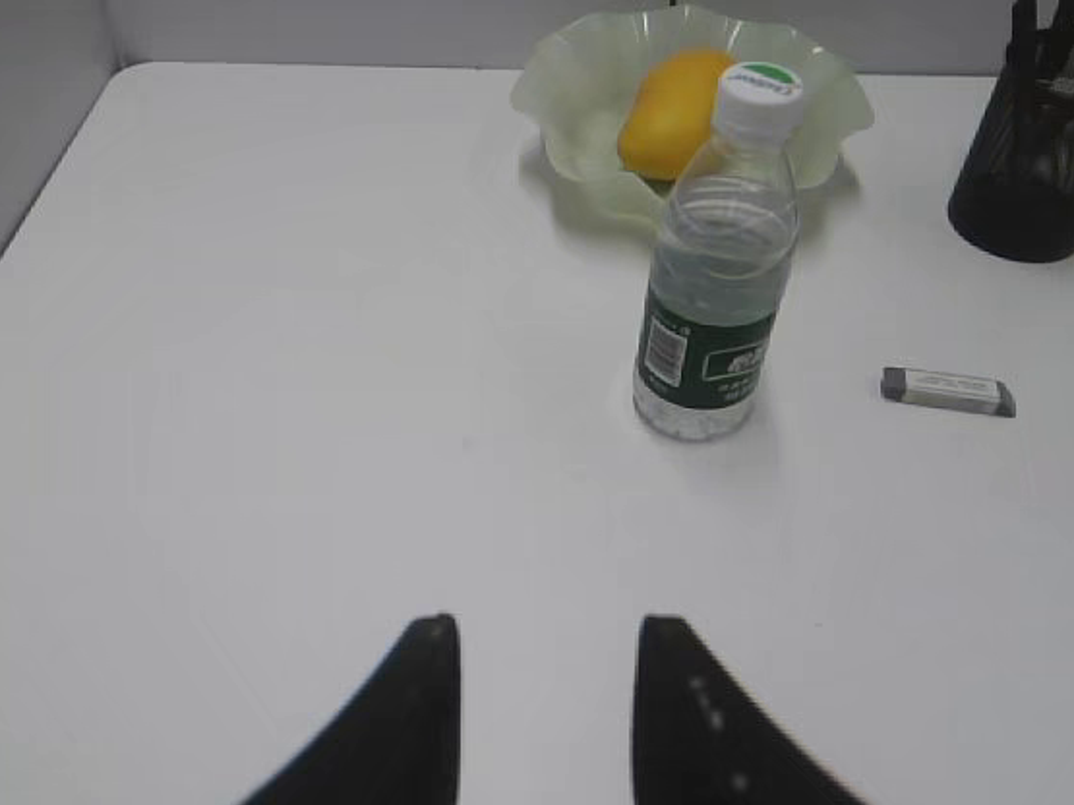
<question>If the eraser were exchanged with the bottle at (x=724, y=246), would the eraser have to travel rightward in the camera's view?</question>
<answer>no</answer>
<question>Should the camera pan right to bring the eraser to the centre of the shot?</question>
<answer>yes</answer>
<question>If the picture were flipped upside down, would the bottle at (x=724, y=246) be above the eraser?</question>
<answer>no</answer>
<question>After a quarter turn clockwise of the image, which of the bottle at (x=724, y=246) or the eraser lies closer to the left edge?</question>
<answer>the eraser</answer>
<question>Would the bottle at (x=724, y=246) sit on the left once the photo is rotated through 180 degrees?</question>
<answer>yes</answer>
